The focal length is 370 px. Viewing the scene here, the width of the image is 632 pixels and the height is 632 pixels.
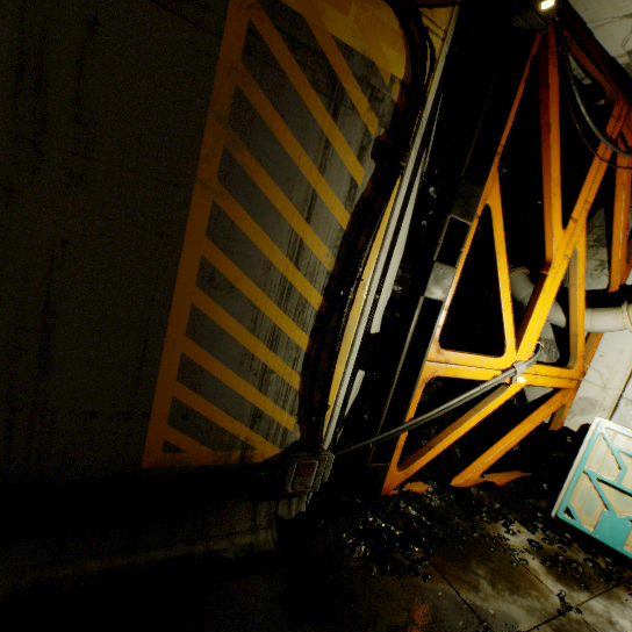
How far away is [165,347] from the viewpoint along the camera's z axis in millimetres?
3542

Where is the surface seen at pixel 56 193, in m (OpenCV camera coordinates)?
(-1.95, -0.91, 2.89)

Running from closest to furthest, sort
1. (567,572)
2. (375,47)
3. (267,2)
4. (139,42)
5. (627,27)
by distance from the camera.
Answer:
1. (139,42)
2. (267,2)
3. (375,47)
4. (627,27)
5. (567,572)

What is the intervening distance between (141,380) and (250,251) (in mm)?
1600

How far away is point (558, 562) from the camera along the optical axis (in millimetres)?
5320

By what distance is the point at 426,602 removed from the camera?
411 centimetres

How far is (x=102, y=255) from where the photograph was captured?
3.13 meters

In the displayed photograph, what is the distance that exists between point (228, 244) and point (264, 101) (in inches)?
50.4

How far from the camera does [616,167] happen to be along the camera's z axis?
19.5ft

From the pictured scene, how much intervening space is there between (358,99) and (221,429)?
12.1ft

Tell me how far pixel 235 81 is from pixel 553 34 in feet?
13.7

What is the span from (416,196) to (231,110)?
144 inches

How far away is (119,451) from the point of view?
360cm

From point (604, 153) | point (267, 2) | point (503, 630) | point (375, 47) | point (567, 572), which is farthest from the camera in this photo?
point (604, 153)

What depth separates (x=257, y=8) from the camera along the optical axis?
3176mm

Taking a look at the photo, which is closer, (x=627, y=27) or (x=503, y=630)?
(x=503, y=630)

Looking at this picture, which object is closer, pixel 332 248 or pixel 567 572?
pixel 332 248

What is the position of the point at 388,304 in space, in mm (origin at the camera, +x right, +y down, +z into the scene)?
(1347, -186, 6856)

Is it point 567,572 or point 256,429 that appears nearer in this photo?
point 256,429

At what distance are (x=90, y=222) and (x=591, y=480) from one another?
317 inches

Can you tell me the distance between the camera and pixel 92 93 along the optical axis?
285 cm

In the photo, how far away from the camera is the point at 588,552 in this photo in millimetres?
5836

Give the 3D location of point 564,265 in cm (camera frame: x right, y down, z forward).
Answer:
(411, -82, 610)
